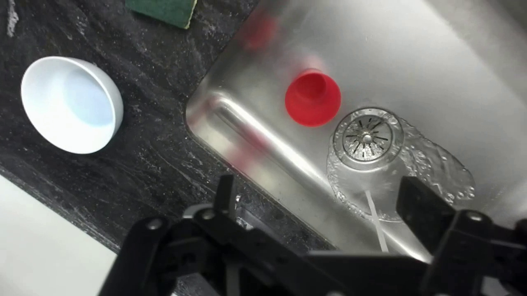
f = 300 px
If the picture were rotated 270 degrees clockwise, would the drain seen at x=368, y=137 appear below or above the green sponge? Above.
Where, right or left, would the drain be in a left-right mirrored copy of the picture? Left.
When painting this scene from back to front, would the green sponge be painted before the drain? No.
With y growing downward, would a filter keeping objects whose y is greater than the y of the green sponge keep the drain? Yes.
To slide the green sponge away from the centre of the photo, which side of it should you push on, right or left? Right.
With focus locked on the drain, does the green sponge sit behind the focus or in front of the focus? In front of the focus.
